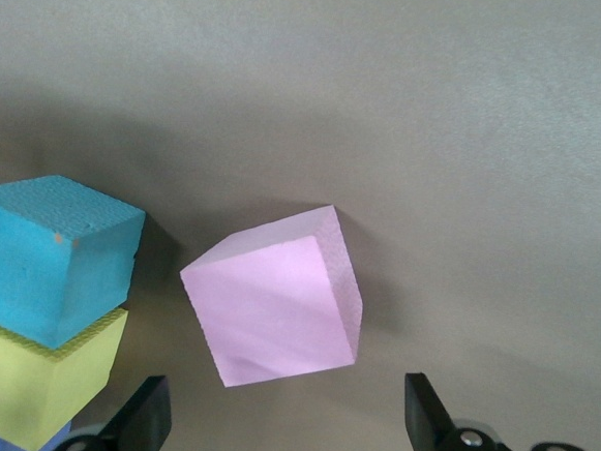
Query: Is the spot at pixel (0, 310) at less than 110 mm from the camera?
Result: nope
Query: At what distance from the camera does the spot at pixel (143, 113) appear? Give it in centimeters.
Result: 21.6 cm
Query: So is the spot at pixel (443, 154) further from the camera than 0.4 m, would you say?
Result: nope
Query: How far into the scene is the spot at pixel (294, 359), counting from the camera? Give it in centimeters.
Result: 16.3 cm
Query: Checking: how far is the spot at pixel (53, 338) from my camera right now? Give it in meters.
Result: 0.189 m
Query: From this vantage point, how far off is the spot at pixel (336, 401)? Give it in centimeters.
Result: 23.7 cm
